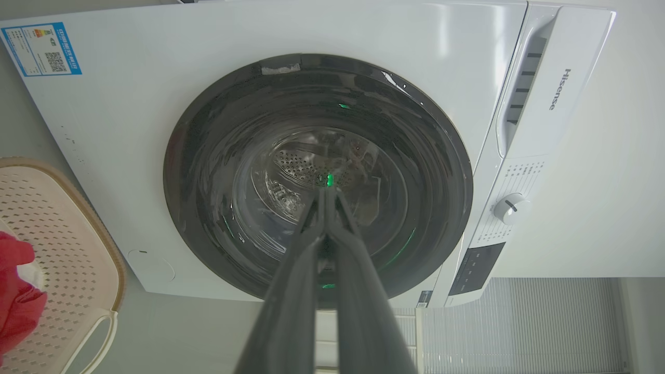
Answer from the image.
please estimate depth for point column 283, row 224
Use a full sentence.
From the viewpoint of this photo, point column 283, row 224 is 53.7 cm away.
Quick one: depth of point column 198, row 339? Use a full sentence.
As far as I can tell, point column 198, row 339 is 90.4 cm from the camera.
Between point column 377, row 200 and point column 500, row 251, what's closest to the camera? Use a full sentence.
When point column 377, row 200 and point column 500, row 251 are compared by distance to the camera, the closer is point column 377, row 200.
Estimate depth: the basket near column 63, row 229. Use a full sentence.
The z-distance from the camera to the basket near column 63, row 229 is 38.3 cm.
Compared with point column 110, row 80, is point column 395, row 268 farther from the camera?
Yes.
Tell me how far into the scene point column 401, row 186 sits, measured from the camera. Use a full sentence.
In this image, the depth of point column 401, row 186 is roughly 43.2 cm.
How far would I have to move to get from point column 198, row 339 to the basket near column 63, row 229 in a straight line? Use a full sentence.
The distance from point column 198, row 339 to the basket near column 63, row 229 is 73.1 cm.
